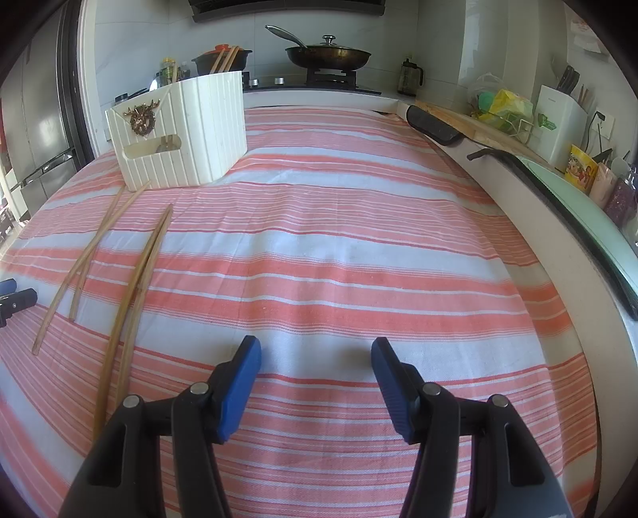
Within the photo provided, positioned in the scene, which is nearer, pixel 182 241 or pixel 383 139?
pixel 182 241

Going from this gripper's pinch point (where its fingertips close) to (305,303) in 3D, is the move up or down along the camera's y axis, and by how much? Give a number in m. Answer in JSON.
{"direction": "up", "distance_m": 0.020}

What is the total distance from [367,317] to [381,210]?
11.4 cm

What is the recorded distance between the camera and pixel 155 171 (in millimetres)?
223

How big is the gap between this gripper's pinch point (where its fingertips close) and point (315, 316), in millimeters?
15

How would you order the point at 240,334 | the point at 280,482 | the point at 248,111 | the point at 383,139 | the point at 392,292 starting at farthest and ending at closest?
1. the point at 248,111
2. the point at 383,139
3. the point at 392,292
4. the point at 240,334
5. the point at 280,482

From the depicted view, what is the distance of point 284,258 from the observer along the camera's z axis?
6.50 inches

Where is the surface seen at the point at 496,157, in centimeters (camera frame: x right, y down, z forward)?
(22.5, -14.6, 21.5)

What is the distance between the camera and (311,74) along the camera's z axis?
2.187ft

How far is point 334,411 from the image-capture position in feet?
0.331

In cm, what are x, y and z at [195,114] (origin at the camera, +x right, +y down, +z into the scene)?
(-11.6, -15.7, 18.0)

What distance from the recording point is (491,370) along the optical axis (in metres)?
0.109

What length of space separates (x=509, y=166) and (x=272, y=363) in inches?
12.29

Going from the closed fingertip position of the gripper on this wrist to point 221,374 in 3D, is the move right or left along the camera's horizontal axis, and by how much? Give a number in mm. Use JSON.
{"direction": "left", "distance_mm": 36}

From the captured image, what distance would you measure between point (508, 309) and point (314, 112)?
59.3 centimetres

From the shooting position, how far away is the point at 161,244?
0.174 meters

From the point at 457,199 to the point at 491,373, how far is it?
206mm

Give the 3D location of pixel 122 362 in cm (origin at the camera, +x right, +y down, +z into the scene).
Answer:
(-11.5, 5.2, 10.6)

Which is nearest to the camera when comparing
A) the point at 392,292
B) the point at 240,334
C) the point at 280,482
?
the point at 280,482

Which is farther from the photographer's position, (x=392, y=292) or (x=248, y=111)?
(x=248, y=111)

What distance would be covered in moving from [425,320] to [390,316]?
2.3cm

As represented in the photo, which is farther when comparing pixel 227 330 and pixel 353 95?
pixel 353 95

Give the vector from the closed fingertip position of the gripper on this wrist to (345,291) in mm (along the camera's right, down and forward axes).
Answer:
(18, -27, 19)

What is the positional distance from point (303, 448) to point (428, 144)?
501 mm

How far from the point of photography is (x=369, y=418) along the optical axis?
9.8 centimetres

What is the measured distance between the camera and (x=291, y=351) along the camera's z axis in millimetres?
121

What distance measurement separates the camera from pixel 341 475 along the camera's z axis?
80mm
